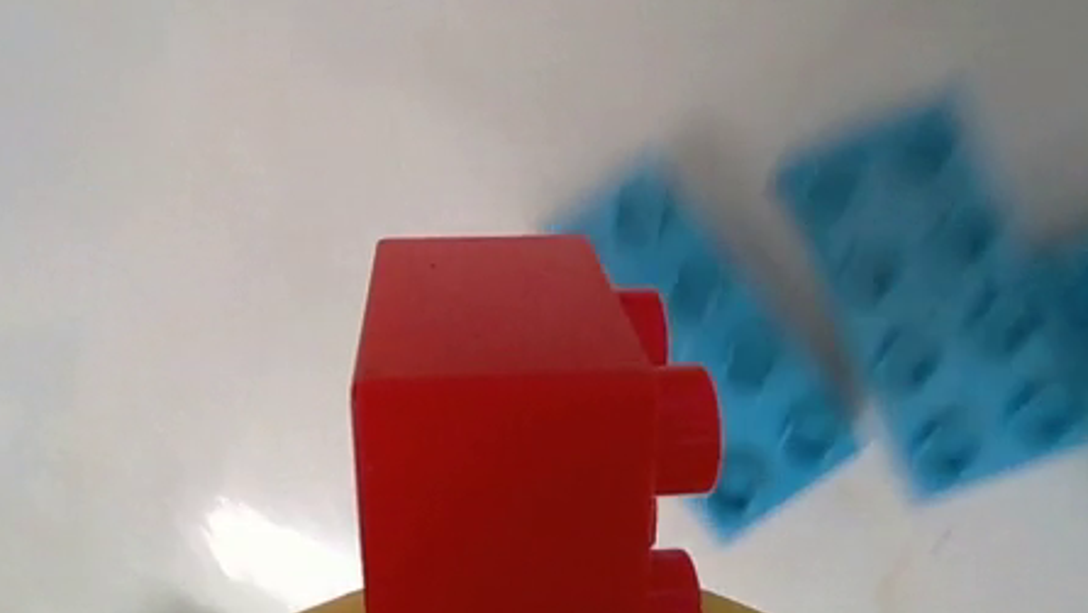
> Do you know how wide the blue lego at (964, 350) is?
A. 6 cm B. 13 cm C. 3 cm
C
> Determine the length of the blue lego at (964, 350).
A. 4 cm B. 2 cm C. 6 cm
C
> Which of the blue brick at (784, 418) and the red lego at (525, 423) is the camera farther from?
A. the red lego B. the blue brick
B
